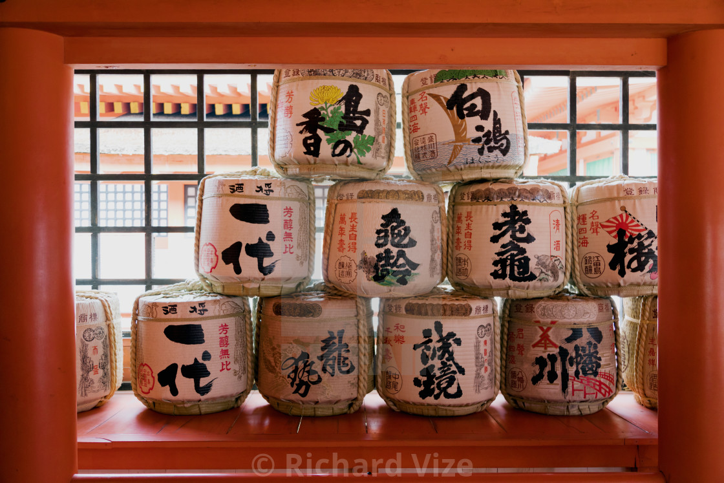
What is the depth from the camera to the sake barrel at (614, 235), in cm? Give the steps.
Edges: (620, 175), (620, 296)
Real span across the line of sight: about 38.1 cm
Span in the image = 296 - 175 = 121 px
Focal length: about 490 px
Distance = focal length * real span / span in the image = 490 * 38.1 / 121 = 154.3 cm
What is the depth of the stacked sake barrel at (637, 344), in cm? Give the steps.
Edges: (639, 296), (639, 404)
Real span across the line of sight: about 35.4 cm
Span in the image = 404 - 296 = 108 px
Distance = focal length * real span / span in the image = 490 * 35.4 / 108 = 160.6 cm
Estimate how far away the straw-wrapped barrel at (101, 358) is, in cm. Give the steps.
Edges: (98, 290), (99, 406)
Real span across the line of sight: about 37.4 cm
Span in the image = sqrt((99 - 98)^2 + (406 - 290)^2) = 116 px
Distance = focal length * real span / span in the image = 490 * 37.4 / 116 = 158.0 cm
